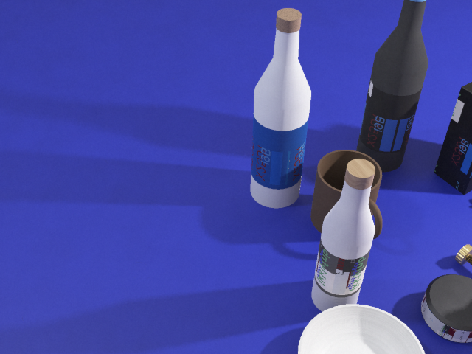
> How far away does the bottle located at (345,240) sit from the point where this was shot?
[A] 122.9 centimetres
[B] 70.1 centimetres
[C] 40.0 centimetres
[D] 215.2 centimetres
B
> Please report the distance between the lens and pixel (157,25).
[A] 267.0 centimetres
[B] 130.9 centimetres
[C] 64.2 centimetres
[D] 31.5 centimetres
B
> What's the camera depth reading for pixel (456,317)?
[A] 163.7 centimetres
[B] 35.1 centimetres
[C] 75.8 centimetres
C
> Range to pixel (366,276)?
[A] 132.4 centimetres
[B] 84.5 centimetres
B
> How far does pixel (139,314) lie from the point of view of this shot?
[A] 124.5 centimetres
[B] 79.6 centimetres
B
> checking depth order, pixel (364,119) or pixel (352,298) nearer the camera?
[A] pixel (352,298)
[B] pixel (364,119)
A
